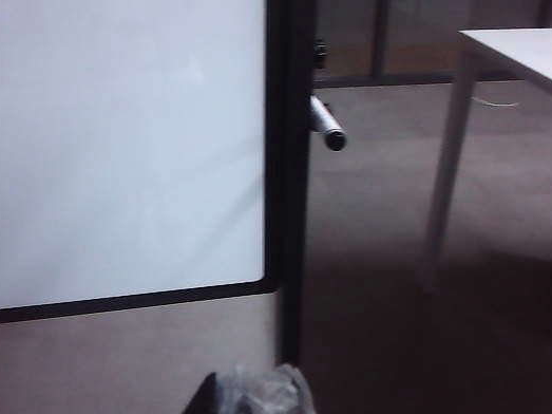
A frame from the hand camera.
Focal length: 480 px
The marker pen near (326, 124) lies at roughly 37.8 centimetres from the camera.
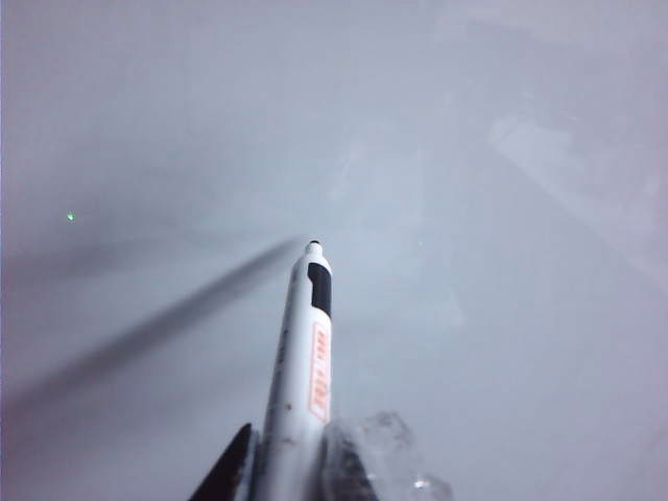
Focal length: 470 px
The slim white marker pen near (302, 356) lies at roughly 11.6 centimetres from the camera.
